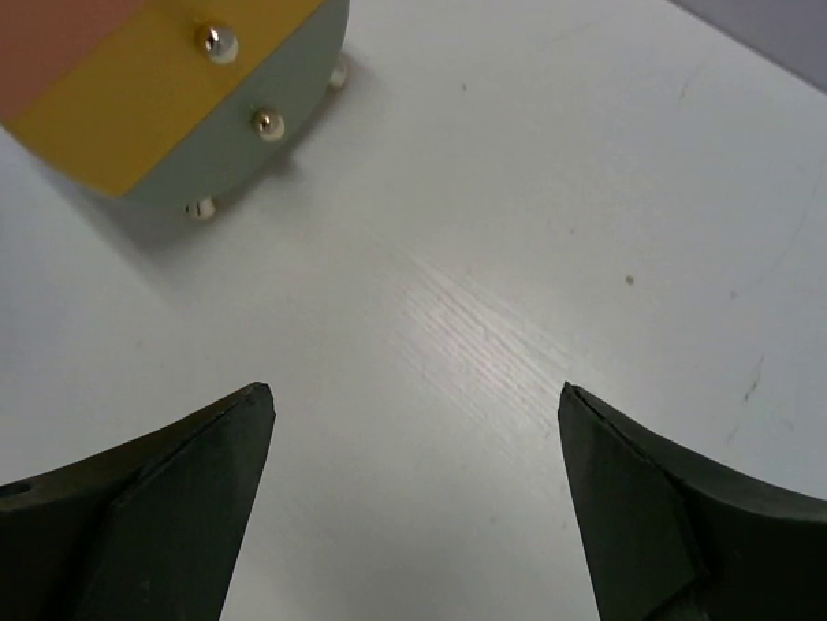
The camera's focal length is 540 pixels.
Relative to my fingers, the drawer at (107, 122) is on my left.
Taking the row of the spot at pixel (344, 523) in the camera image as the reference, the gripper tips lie above it.
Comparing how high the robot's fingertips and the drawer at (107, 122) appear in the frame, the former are lower.
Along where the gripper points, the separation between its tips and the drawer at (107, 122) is 0.185 m.
